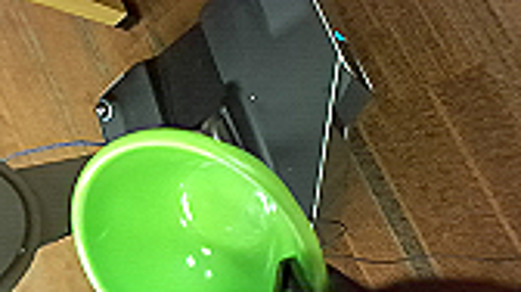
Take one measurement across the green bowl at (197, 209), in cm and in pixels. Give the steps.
Real span ≈ 11.8 cm
Endpoints: (72, 209), (299, 209)
Apparent span = 299 - 72 = 227 px
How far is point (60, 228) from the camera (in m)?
0.312
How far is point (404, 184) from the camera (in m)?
0.726
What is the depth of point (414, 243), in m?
0.737
